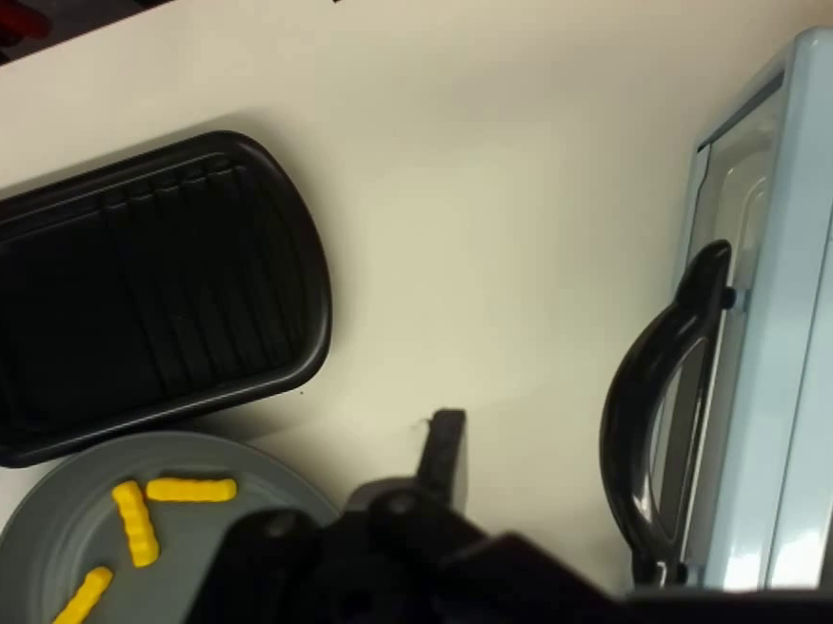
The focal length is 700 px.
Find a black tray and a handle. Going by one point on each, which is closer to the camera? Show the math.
Black tray: at (117, 296), depth ≈ 44.0 cm
Handle: at (684, 324), depth ≈ 23.9 cm
Comparison: 23.9 < 44.0
Closer: handle
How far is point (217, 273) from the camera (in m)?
0.435
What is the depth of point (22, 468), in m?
0.431
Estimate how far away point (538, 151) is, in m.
0.418
